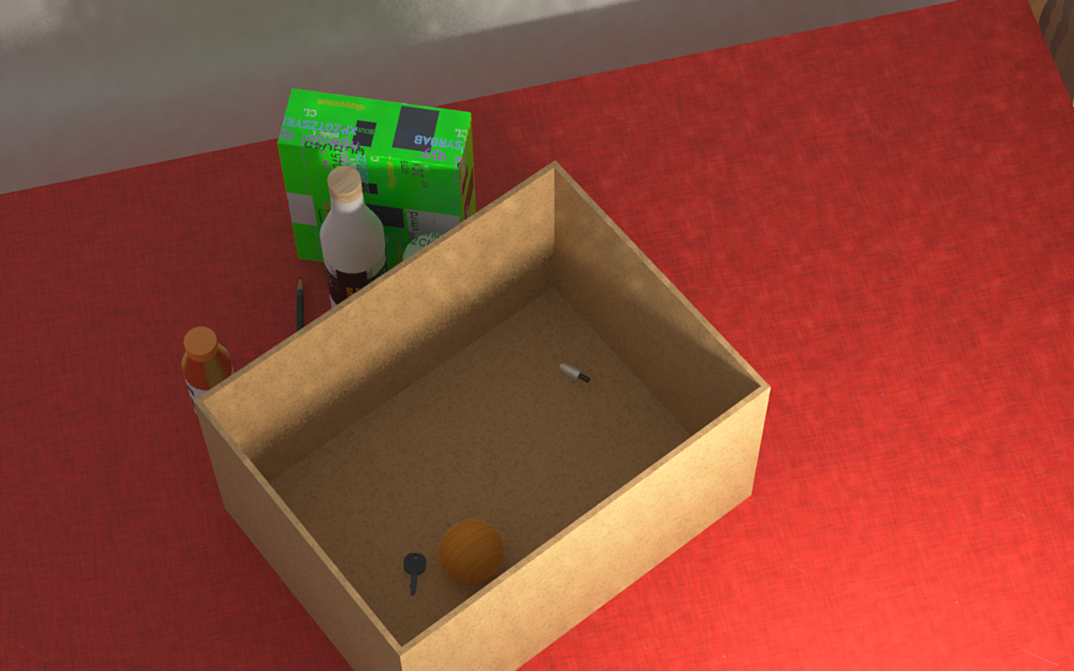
what is distance of the key at (x=414, y=568) to the camera

Roughly 2.14 m from the viewpoint.

Given 4 m, is the bottle at (x=351, y=237) nearer the camera than that?

yes

How far away does the box at (x=388, y=160) sit from the point where this was shot?

It's 2.13 m away.

Estimate how far from the lens the plug at (x=573, y=371) is.

Roughly 2.24 m from the viewpoint.

Give me the depth of the spot at pixel (x=1067, y=29).

It's roughly 2.37 m from the lens.

What depth does the camera see the spot at pixel (x=693, y=564) at?

That's 2.15 m.

